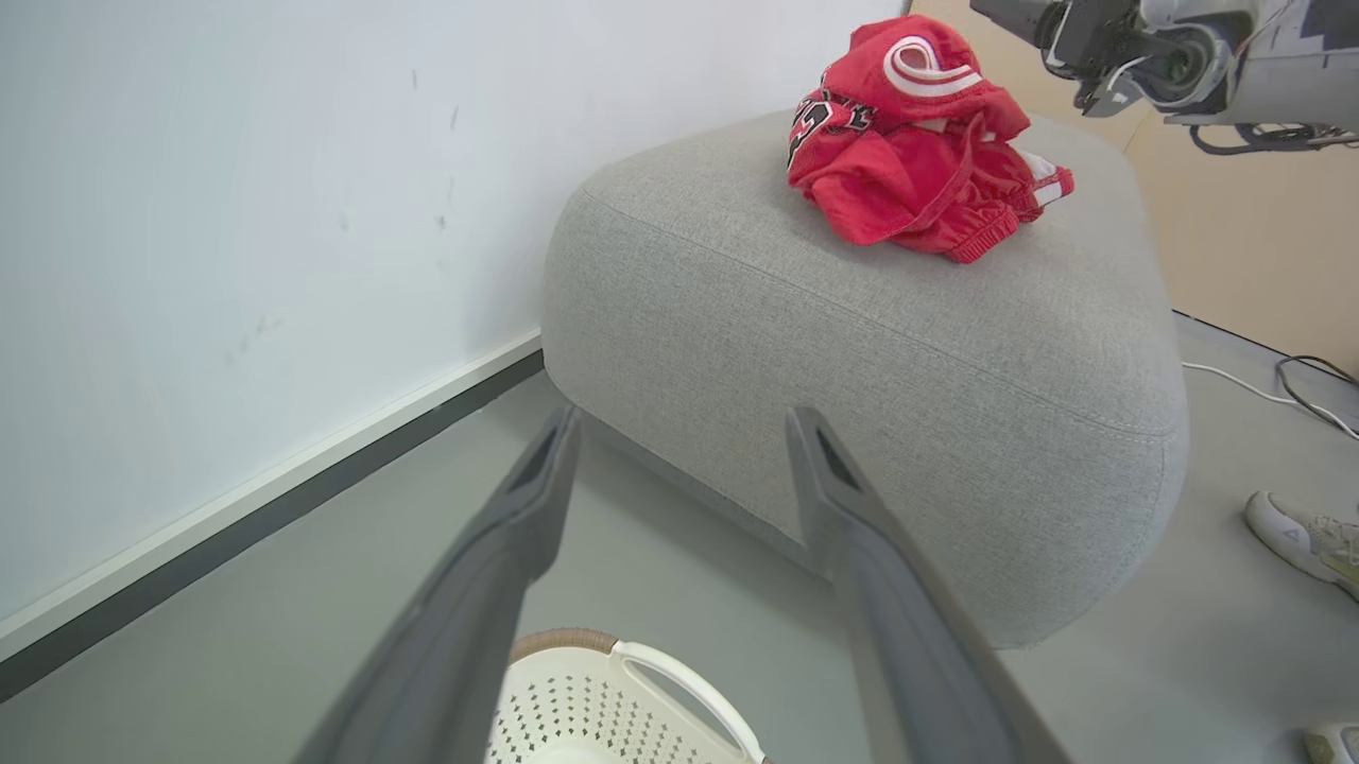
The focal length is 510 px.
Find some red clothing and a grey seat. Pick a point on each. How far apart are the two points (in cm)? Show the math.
Red clothing: at (912, 139), depth ≈ 37.3 cm
Grey seat: at (848, 339), depth ≈ 36.7 cm
Offset across the image ≈ 15.9 cm
Depth offset = 37.3 − 36.7 = 0.6 cm
Straight-line distance = √(offset across the image² + depth offset²) = √(15.9² + 0.6²) = 15.9 cm
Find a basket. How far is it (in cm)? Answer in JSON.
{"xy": [638, 679], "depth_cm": 34.3}
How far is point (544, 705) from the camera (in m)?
0.369
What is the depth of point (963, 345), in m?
0.345
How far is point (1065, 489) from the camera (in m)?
0.327
